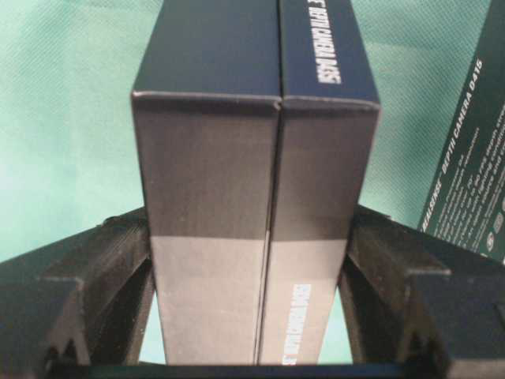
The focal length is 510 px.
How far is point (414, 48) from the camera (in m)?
0.213
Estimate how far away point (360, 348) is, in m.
0.126
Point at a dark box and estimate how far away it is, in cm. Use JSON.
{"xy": [237, 158], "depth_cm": 10.6}
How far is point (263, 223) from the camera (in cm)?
11.9
